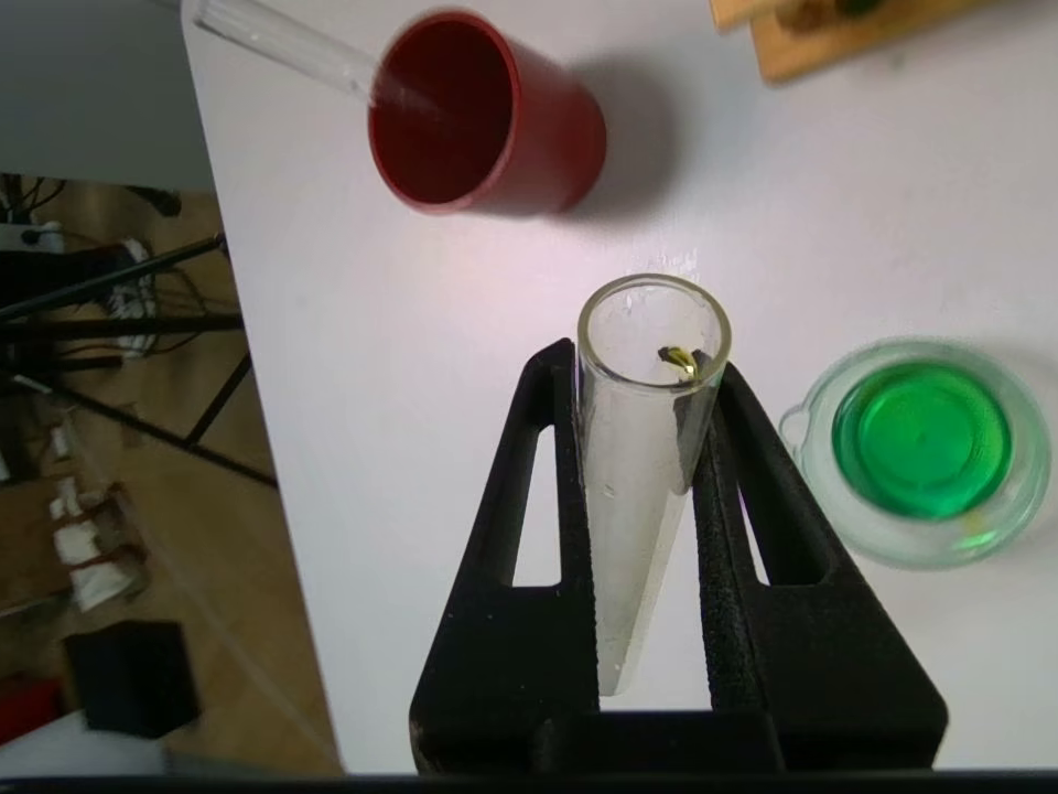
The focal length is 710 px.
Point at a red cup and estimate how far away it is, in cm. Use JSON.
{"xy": [487, 133], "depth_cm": 37.4}
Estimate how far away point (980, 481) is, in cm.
29.5
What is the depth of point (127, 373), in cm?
204.0
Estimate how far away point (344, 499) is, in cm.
48.9
